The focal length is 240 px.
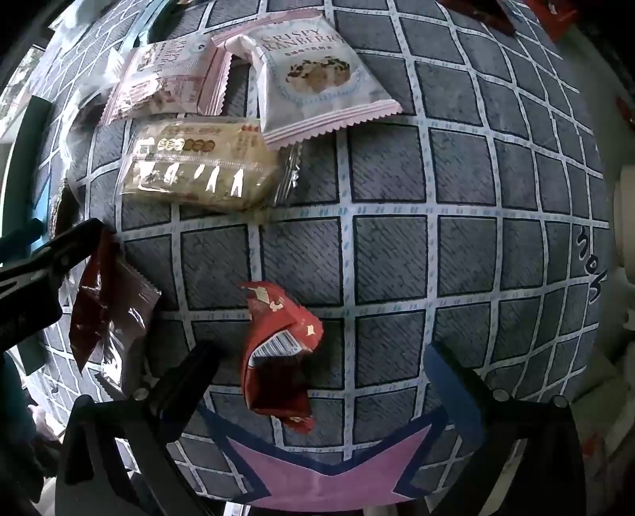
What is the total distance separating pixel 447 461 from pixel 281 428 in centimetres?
15.9

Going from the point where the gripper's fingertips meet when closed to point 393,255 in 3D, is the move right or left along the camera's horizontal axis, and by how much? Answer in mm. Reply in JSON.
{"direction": "right", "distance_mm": 35}

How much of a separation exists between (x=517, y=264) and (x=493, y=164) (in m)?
0.065

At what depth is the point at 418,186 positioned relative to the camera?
0.114 meters

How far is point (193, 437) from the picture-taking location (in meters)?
0.141

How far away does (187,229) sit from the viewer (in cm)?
11.6

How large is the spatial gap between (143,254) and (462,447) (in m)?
0.286

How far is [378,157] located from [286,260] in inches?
2.74

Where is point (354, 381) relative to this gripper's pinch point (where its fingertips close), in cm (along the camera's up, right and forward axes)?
(-2.7, 1.9, 0.1)

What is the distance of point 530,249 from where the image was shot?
119 mm

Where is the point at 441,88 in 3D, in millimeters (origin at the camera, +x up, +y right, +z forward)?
(110, 73, 104)

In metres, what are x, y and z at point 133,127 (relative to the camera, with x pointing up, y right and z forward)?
(0.093, -0.121, 0.104)

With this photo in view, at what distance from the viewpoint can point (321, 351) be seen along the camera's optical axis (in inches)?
5.00

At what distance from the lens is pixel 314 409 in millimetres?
134

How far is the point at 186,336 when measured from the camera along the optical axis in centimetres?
12.6

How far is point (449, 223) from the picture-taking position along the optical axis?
0.383ft

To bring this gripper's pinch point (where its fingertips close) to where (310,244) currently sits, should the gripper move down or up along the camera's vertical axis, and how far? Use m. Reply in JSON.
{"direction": "up", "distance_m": 0.049}

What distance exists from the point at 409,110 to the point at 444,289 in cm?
10.1

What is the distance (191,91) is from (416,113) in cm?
12.5

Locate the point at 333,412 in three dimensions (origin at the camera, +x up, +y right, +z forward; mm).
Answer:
(-89, 8, 134)

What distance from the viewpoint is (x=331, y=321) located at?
124mm

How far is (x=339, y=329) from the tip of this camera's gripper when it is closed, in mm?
11
